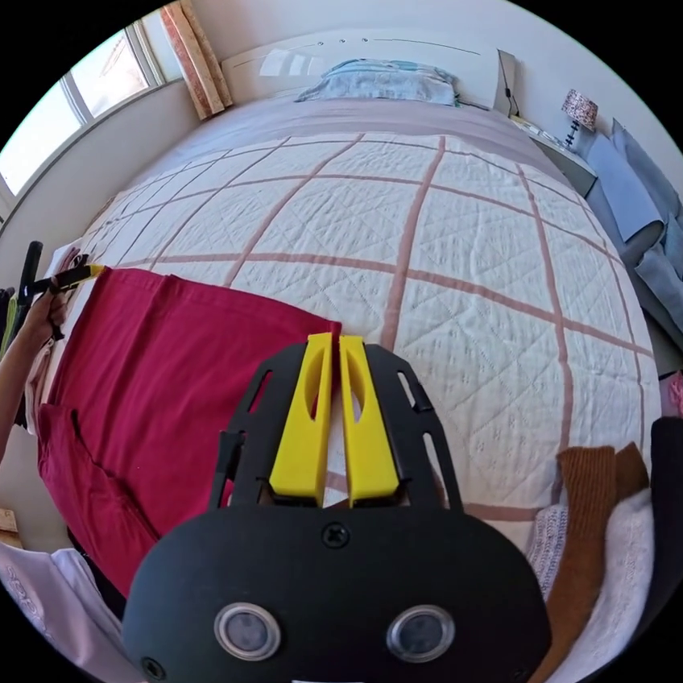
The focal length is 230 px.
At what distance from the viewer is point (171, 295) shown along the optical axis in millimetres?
229

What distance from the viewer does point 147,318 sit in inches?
8.59

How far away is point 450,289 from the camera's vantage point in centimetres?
19.8

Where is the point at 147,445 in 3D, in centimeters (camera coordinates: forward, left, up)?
(15.9, 19.5, -9.8)

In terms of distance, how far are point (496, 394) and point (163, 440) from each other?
30.2cm

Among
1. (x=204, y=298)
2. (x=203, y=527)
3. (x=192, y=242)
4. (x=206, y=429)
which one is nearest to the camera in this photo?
(x=203, y=527)

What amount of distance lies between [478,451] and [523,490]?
0.057 metres

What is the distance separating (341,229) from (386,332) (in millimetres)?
142

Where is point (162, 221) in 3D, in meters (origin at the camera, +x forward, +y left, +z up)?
(0.344, 0.365, 0.260)

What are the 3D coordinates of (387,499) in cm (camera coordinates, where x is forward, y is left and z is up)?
(5.5, -1.4, -4.6)

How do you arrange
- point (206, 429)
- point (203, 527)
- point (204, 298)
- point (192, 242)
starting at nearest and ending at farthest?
1. point (203, 527)
2. point (206, 429)
3. point (204, 298)
4. point (192, 242)

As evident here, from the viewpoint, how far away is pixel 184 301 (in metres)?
0.224

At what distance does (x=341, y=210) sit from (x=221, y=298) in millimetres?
179

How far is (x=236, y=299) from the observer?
0.698 feet

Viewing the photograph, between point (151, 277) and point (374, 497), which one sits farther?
point (151, 277)

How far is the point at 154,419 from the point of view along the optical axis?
6.69 inches

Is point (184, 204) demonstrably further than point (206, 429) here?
Yes

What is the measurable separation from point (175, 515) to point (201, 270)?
27.5 centimetres

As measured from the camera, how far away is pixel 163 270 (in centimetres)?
26.7

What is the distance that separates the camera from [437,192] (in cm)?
26.8

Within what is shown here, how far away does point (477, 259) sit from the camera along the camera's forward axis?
0.690 ft

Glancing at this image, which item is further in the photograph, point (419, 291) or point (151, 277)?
point (151, 277)

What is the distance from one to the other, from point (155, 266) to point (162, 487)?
31.5cm
